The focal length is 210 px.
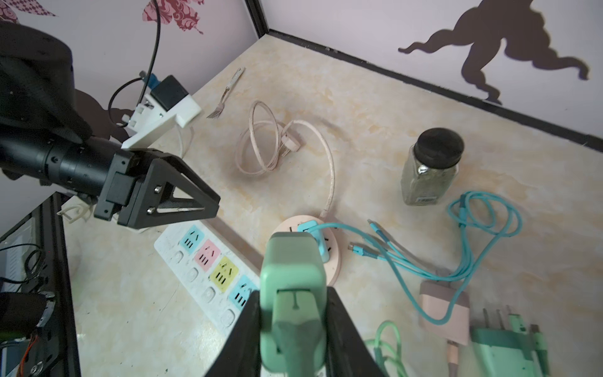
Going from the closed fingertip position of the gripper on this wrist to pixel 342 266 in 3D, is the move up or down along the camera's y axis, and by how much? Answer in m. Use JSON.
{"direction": "down", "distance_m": 0.061}

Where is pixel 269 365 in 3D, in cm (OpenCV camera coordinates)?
(-0.8, 6.1, 7.3)

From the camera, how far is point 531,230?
25.1 cm

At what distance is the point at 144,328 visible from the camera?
12.66 inches

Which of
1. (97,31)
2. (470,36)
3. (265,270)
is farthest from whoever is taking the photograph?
(97,31)

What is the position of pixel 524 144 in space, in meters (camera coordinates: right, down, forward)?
(0.327, -0.045, 0.296)

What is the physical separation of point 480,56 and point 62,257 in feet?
2.794

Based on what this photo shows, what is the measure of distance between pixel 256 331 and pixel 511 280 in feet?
1.006

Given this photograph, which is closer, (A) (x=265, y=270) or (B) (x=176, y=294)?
(A) (x=265, y=270)

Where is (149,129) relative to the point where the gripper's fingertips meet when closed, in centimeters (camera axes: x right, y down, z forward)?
(-14.8, -9.9, 12.7)

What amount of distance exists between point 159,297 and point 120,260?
125 millimetres

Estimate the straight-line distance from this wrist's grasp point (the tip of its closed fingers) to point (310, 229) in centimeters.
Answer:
15.3

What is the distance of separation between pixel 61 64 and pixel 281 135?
0.279m

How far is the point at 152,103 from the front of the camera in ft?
0.738

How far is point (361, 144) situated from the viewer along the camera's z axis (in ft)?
1.215

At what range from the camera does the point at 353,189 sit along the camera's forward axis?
33.5 cm

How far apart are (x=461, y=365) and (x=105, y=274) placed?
1.790 ft

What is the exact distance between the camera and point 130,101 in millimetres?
573

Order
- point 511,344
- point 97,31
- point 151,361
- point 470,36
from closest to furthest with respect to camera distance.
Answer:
1. point 511,344
2. point 151,361
3. point 470,36
4. point 97,31

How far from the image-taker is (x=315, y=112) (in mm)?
435

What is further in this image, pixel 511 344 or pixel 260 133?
pixel 260 133

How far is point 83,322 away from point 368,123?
1.924 feet

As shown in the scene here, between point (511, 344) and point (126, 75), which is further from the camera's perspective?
point (126, 75)

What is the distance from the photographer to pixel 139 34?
51.5 cm

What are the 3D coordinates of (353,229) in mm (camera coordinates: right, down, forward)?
(85, 67, 295)

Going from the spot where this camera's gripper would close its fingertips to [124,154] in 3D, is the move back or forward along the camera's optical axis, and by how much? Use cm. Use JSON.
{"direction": "forward", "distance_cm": 10.0}

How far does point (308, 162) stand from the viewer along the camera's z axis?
38.1 centimetres
